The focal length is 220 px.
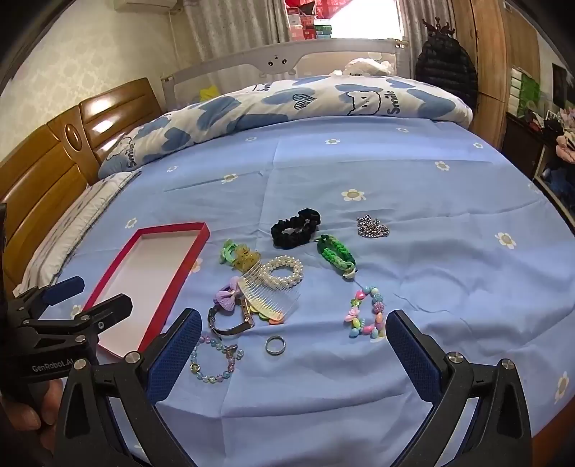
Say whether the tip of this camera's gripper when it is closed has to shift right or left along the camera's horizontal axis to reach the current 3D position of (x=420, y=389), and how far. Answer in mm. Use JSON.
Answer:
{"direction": "right", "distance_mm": 50}

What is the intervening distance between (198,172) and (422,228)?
640 millimetres

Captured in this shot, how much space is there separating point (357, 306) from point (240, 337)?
148 millimetres

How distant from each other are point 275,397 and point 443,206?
439 millimetres

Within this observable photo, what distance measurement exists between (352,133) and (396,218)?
47.5cm

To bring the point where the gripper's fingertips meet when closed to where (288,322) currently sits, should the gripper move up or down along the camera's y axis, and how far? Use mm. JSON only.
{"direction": "down", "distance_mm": 54}

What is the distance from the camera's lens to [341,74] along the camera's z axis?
4.428 ft

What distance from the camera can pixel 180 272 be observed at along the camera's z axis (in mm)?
320

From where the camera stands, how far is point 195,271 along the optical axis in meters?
0.345

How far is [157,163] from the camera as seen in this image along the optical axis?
0.826m

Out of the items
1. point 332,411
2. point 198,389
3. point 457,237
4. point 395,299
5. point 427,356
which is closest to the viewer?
point 427,356

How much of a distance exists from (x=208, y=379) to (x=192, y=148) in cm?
95.5

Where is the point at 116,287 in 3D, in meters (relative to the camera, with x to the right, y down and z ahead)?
(-0.357, 0.083, 0.340)

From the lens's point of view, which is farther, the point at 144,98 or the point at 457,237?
the point at 144,98

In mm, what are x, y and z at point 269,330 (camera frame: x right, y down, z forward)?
(-27, 99, 249)

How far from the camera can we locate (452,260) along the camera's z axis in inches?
10.70

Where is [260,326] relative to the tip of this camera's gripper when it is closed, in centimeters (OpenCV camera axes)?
(-4.1, 6.1, 12.9)

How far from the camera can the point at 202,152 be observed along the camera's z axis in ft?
2.560

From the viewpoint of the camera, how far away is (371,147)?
58.7 centimetres

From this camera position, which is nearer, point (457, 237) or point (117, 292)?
point (457, 237)

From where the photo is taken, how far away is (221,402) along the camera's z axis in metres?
0.185

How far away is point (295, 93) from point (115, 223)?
34.07 inches

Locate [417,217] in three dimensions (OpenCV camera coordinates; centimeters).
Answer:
(23.0, -5.4, 35.9)

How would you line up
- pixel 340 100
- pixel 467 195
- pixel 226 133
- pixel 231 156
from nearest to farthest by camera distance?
pixel 467 195
pixel 231 156
pixel 340 100
pixel 226 133

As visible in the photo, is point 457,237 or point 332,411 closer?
point 332,411

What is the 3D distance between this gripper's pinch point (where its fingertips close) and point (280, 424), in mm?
141

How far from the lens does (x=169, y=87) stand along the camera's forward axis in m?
1.265
